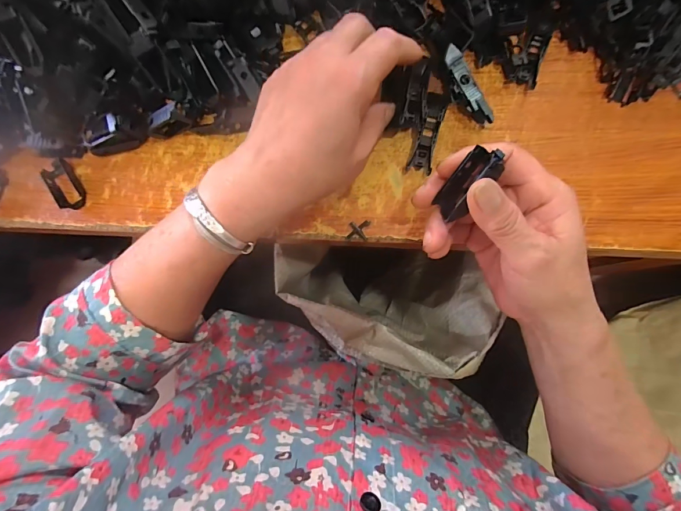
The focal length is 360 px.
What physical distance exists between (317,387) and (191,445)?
0.129 metres

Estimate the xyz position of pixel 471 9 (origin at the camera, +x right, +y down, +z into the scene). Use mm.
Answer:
(100, -189, 275)

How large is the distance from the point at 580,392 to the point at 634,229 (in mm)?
129

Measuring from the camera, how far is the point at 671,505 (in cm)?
24.2

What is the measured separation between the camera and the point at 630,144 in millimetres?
284

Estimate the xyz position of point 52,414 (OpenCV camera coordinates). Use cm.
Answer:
(-15.8, 8.8, 19.7)

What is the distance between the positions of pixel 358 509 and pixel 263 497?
0.054 metres

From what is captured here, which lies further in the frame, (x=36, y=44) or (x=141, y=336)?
(x=36, y=44)

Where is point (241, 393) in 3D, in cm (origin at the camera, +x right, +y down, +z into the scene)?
(-9.0, 12.5, 32.3)

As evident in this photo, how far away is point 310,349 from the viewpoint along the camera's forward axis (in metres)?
0.416

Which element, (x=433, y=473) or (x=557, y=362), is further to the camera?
(x=557, y=362)

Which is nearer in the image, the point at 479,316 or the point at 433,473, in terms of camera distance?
the point at 433,473

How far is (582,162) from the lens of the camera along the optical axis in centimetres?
28.4

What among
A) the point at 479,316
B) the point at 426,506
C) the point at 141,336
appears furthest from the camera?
the point at 479,316

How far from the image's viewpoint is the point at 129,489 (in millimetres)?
192

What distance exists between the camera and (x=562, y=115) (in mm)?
292

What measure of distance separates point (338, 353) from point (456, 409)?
0.141 metres

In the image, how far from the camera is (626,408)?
24.3 centimetres

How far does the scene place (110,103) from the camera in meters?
0.293

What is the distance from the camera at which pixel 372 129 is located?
249mm

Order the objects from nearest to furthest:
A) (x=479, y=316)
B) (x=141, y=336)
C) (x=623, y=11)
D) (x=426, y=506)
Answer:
1. (x=426, y=506)
2. (x=141, y=336)
3. (x=623, y=11)
4. (x=479, y=316)

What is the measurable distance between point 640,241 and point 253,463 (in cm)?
31.7

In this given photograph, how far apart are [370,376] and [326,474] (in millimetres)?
163
